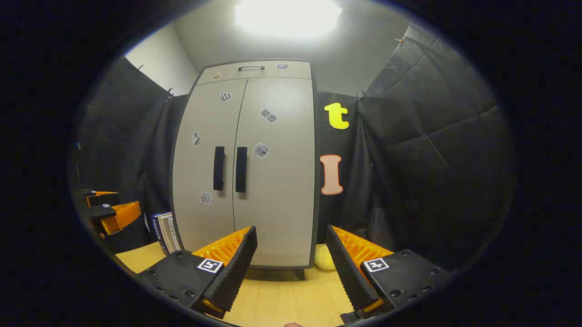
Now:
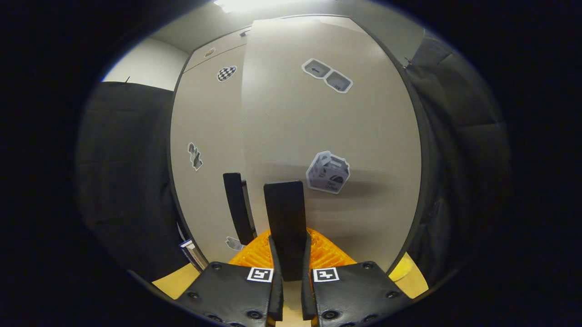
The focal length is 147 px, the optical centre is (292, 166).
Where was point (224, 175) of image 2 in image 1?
[216, 147]
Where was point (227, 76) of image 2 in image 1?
[225, 99]
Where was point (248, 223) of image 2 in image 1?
[221, 174]
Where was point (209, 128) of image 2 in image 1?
[209, 126]
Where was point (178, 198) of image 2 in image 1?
[174, 166]
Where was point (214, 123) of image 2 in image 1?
[213, 124]
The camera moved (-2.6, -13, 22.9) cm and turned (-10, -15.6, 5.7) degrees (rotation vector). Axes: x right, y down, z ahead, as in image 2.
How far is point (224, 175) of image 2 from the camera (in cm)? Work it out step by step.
Match in image 1: (216, 147)
Lens distortion: too large to triangulate
Depth ≈ 19.4 cm
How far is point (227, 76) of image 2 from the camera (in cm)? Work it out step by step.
Match in image 1: (225, 99)
Lens distortion: too large to triangulate
Depth ≈ 21.6 cm
